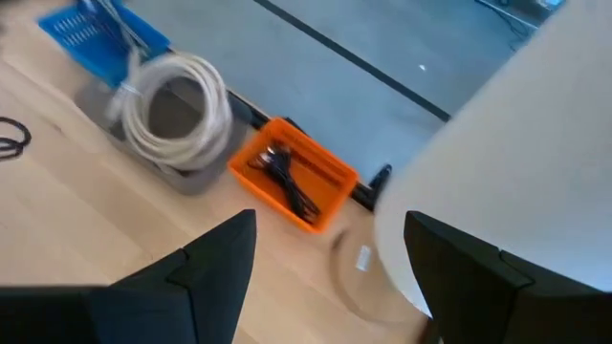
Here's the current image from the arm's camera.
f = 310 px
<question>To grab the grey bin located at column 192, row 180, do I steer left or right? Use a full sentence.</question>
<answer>For alignment with the grey bin located at column 192, row 180, the direction of travel is left.</answer>
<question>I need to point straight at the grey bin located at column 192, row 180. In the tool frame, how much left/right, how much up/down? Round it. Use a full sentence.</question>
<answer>The gripper should go 17 centimetres to the left and 11 centimetres down.</answer>
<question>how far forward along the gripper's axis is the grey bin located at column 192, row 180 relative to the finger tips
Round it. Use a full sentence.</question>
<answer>The forward offset of the grey bin located at column 192, row 180 from the gripper's fingertips along the tool axis is 30 centimetres.</answer>
